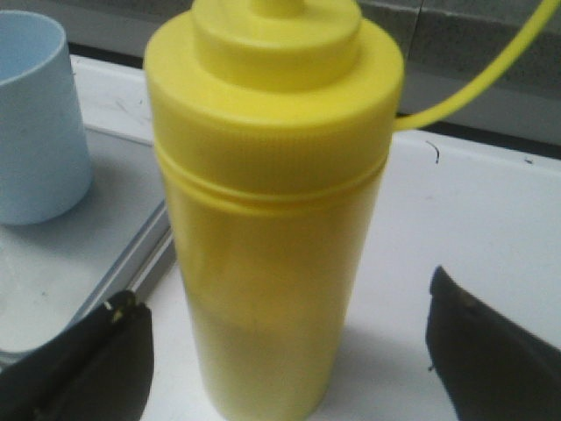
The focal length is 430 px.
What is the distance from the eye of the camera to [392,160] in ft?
1.12

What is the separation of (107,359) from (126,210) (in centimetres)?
15.7

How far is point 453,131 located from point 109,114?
0.29 m

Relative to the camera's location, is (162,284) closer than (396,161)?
Yes

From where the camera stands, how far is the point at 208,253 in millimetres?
118

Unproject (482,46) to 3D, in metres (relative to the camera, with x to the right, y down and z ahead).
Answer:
(0.142, -0.106, 0.302)

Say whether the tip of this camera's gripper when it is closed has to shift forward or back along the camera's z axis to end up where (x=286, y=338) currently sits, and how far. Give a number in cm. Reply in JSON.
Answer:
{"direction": "forward", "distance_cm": 2.7}

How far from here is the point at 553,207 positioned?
0.31 meters

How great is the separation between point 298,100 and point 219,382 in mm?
134

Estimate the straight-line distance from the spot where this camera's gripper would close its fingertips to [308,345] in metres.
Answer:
0.04

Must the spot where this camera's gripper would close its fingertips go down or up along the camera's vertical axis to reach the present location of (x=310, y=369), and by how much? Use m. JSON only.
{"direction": "down", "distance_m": 0.035}

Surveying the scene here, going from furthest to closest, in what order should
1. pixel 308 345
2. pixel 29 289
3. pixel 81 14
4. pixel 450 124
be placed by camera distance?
pixel 81 14 → pixel 450 124 → pixel 29 289 → pixel 308 345

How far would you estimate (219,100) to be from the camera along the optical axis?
9.1 cm

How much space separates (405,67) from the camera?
33.4cm

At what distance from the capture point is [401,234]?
11.28 inches

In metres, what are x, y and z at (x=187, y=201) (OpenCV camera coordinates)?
(-0.023, 0.000, 0.108)

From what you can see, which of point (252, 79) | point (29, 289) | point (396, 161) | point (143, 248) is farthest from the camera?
point (396, 161)

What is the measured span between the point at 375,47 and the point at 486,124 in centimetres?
28.8

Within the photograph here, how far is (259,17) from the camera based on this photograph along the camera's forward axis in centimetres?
9.6

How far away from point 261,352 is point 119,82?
13.28 inches

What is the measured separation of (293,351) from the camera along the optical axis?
0.15 meters

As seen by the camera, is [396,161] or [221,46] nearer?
[221,46]

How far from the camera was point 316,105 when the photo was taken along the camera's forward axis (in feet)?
0.30

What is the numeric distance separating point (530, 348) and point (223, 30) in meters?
0.09

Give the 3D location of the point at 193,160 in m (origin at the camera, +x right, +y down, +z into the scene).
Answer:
(-0.019, -0.009, 0.098)

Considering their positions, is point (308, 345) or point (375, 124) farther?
point (308, 345)

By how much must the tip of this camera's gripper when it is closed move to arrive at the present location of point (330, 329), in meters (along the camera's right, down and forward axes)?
(0.017, 0.016, 0.043)
